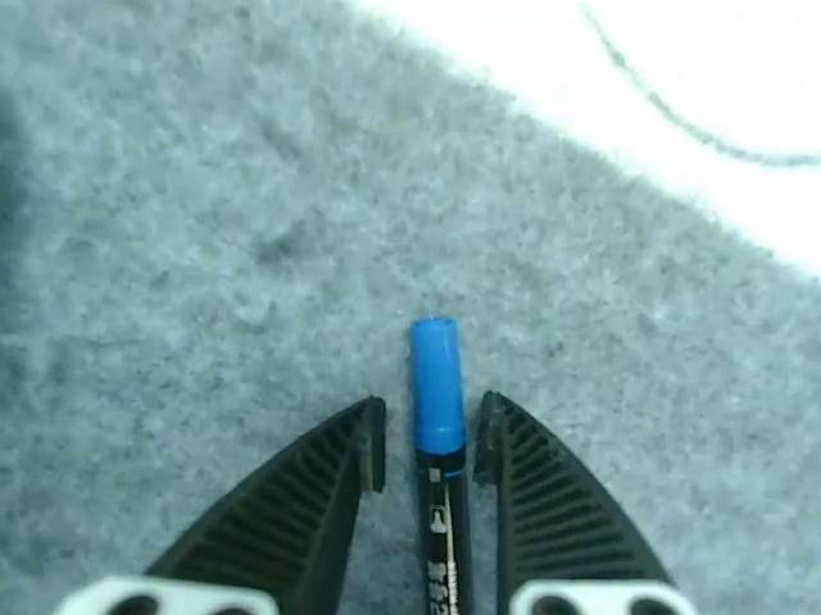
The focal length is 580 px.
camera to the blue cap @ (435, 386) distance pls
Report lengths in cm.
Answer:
about 11.2 centimeters
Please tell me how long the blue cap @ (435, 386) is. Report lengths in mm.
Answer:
about 27 millimeters
